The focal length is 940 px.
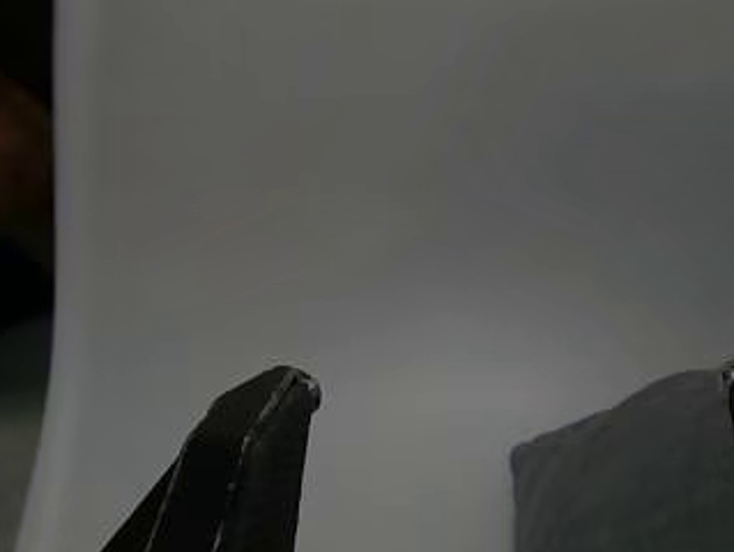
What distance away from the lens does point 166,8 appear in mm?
417

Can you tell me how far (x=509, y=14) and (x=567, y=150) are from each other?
0.070m

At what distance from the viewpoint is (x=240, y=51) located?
0.429 meters

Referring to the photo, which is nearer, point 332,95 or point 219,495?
point 219,495

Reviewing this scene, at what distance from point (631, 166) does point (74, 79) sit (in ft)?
0.838

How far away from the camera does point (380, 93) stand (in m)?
0.439

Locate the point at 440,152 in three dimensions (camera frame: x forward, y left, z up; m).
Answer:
(0.451, -0.035, 0.059)

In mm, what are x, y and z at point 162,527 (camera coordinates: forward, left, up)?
(81, 17, -21)

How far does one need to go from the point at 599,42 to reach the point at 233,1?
0.162 m

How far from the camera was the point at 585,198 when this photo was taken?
453 millimetres

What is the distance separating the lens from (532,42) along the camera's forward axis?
42.3cm

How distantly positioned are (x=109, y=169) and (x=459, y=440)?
0.211 metres

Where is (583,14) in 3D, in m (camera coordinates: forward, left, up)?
(0.413, -0.096, 0.116)

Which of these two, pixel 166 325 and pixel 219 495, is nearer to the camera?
pixel 219 495

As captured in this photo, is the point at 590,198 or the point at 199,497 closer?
the point at 199,497

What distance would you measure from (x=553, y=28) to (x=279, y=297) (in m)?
0.189

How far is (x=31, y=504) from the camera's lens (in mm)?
486

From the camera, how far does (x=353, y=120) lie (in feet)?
1.461

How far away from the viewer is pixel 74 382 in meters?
0.491

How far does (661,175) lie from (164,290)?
9.82 inches

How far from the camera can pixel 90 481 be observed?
48.6 centimetres
